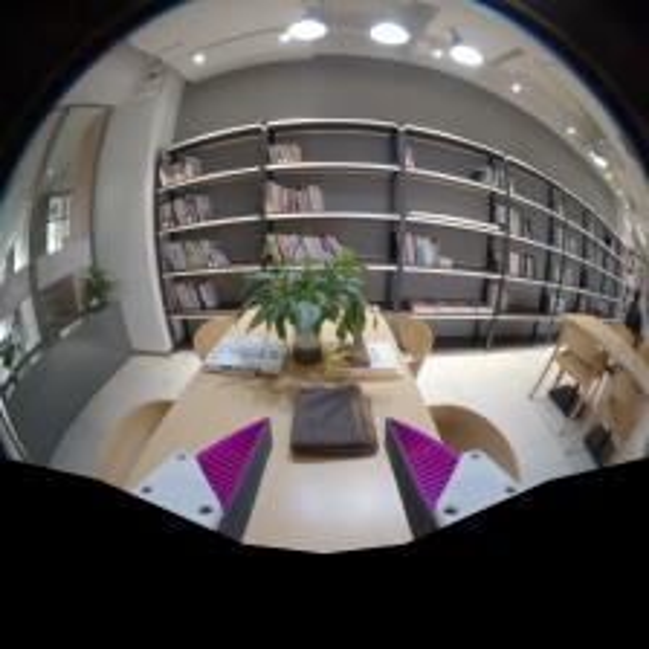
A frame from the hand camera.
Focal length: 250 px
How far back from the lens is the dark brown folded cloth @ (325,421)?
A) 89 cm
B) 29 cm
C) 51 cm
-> C
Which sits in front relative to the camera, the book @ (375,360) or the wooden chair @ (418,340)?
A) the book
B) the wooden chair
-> A
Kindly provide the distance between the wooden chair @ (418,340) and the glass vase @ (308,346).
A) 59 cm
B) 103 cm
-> A
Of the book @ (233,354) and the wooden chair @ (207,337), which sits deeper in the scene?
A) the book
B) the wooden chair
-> B
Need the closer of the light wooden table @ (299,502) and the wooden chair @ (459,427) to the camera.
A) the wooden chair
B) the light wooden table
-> B
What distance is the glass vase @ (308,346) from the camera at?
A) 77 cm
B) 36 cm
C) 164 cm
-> A
